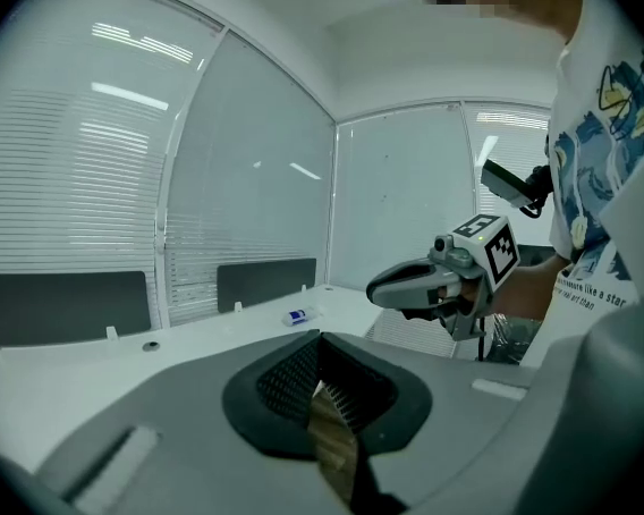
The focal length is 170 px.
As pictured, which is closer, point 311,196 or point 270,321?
point 270,321

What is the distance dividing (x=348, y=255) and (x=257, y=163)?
95.8 centimetres

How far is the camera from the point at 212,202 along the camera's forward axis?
2.199 ft

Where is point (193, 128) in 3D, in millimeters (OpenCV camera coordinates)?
(-553, -548, 515)

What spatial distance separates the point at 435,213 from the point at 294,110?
1242 millimetres

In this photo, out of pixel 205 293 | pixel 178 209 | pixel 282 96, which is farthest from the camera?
pixel 282 96

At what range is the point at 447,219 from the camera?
100.6cm

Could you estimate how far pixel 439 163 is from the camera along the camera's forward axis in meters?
0.990

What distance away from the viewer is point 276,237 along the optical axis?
1011 millimetres

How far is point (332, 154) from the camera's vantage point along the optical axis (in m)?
1.427

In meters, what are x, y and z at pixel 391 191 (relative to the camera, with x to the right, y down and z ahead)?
(0.532, -0.502, 1.195)

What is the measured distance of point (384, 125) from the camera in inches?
45.48

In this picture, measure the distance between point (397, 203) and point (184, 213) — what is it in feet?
4.262

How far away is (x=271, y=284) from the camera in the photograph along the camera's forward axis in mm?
968

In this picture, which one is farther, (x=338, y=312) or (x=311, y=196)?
(x=311, y=196)

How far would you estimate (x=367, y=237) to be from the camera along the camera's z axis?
4.324 feet

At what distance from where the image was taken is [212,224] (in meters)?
0.684

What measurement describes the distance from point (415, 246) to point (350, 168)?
2.738 ft

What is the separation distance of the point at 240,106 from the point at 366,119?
3.556 ft

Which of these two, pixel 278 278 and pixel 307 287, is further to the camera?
pixel 307 287

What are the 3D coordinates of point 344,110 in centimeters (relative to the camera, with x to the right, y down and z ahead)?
(21.6, -140.1, 131.2)

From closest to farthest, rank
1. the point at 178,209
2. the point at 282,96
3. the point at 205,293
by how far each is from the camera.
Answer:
the point at 178,209, the point at 205,293, the point at 282,96

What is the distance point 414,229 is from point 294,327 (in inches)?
40.02
